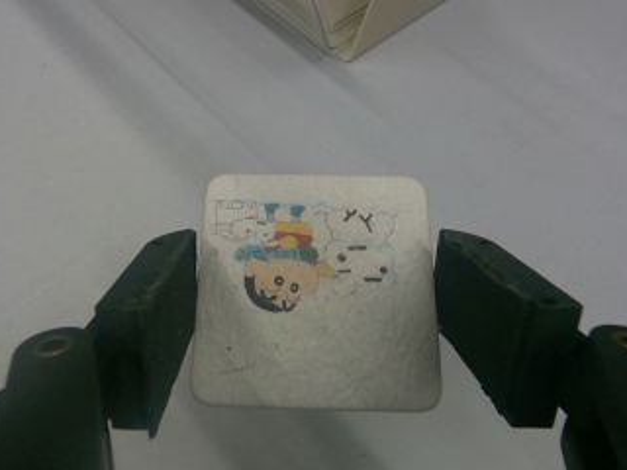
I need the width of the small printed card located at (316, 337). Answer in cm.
4.8

